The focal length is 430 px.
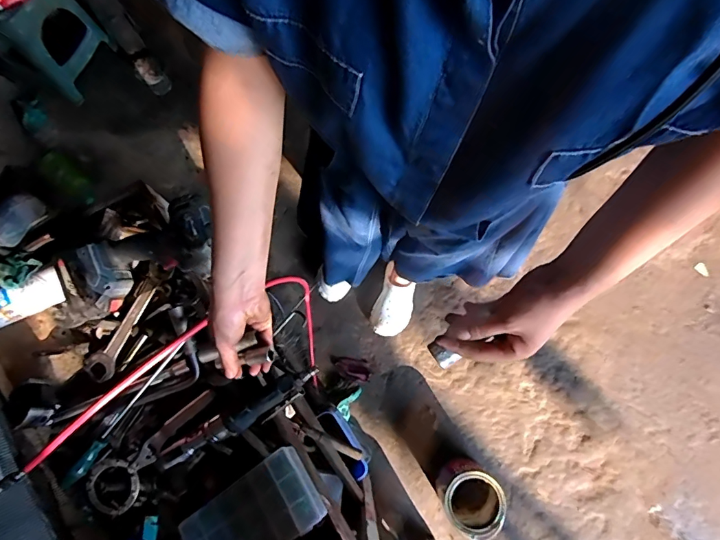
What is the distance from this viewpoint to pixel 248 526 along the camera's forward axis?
0.595m

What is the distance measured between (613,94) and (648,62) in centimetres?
1.8

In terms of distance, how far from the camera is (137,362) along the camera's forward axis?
26.74 inches

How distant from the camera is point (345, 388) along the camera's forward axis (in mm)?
1362

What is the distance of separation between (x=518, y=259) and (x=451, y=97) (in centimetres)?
72.8

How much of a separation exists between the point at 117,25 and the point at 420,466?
69.25 inches

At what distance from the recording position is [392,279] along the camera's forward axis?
4.394 ft

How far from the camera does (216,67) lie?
0.384m

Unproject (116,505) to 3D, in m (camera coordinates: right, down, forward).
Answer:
(-0.365, 0.352, 0.632)

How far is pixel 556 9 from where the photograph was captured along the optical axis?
186 mm

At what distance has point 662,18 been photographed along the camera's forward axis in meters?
0.175

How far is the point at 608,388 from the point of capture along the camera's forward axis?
139.0cm

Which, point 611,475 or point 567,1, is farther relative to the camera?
point 611,475

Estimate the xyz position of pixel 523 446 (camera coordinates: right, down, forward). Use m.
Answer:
(0.490, 0.532, 1.329)

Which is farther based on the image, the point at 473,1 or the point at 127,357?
the point at 127,357

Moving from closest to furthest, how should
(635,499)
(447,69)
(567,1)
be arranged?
(567,1), (447,69), (635,499)

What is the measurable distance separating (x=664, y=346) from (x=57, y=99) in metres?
2.230

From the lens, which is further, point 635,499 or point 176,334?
point 635,499

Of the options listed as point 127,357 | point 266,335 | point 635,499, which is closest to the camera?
point 266,335

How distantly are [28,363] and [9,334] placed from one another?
58 mm

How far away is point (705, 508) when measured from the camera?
1337mm

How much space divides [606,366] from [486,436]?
452mm

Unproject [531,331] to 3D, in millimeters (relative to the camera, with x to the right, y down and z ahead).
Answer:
(164, 59, 424)
